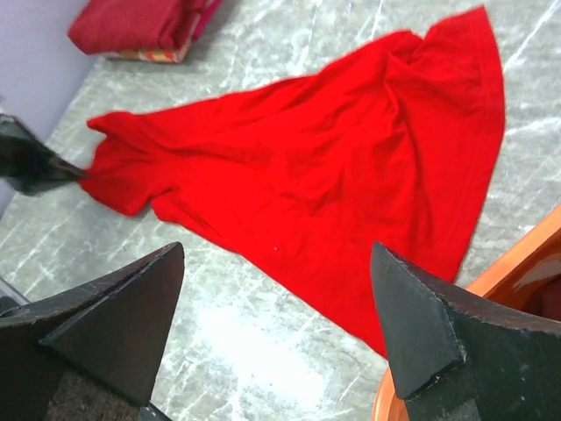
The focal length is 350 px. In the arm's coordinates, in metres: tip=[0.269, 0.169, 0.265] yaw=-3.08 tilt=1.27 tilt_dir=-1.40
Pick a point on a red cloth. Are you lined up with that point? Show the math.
Red cloth: pixel (296, 171)
Spot straight below the gripper: (369, 308)
Error right in the image ~ -0.072 m
Error up in the image ~ 0.167 m
Image right, in the arm's axes = (cos(yaw), sin(yaw)) = (cos(-3.08), sin(-3.08)) = (-0.998, -0.062)
Image up, in the arm's axes = (-sin(yaw), cos(yaw)) = (0.062, -0.998)
Move = error right * image right + error up * image up = -0.072 * (-0.998, -0.062) + 0.167 * (0.062, -0.998) = (0.082, -0.162) m
New position = tip + move = (0.269, 0.169) + (0.082, -0.162) = (0.351, 0.007) m
Distance to move = sqrt(0.082**2 + (-0.162)**2) = 0.182 m
Lined up (within 0.02 m)? 0.182 >= 0.02, so no
